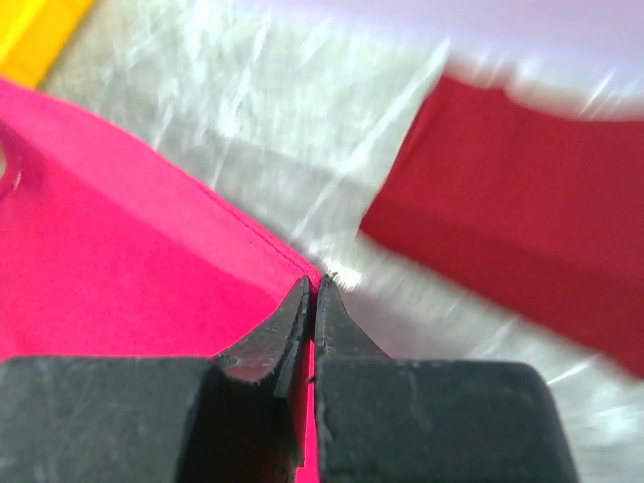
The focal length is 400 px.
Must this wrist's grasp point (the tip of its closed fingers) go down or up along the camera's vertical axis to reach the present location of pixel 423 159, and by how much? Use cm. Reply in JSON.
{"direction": "up", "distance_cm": 9.8}

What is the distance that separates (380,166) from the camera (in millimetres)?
434

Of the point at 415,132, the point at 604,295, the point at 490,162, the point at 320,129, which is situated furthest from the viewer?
the point at 320,129

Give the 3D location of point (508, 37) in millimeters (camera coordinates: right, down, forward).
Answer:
(183, -207, 402)

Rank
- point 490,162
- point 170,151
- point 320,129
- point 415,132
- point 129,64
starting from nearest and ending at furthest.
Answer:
point 490,162 < point 415,132 < point 320,129 < point 170,151 < point 129,64

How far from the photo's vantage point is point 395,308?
38.9 centimetres

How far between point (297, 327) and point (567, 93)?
0.431 metres

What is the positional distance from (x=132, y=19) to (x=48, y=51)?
14.0 cm

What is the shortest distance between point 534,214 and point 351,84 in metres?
0.256

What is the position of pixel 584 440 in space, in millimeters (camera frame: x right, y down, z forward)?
(209, 165, 322)

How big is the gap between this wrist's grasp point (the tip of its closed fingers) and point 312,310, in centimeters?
3.5

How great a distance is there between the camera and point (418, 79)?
45.0cm

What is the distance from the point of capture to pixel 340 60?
0.486 meters

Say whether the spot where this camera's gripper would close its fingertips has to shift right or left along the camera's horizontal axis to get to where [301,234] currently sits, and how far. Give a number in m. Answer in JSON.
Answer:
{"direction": "left", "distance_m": 0.026}

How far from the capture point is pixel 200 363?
0.034 meters

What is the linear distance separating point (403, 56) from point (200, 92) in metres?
0.270

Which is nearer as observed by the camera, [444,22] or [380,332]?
[380,332]

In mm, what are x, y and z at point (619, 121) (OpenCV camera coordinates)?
(272, -111, 367)

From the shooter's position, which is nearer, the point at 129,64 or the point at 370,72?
the point at 370,72

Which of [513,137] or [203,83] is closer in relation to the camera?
[513,137]

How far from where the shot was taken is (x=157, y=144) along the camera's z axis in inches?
20.74

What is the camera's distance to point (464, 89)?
403 mm

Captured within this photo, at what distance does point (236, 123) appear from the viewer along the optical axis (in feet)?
1.644

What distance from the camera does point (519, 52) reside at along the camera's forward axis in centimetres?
41.2

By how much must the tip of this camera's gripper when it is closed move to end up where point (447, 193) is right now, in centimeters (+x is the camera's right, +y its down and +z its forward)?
(11.8, -6.2, 23.2)

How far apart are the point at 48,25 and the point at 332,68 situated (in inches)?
18.03

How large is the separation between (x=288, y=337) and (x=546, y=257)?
0.324 meters
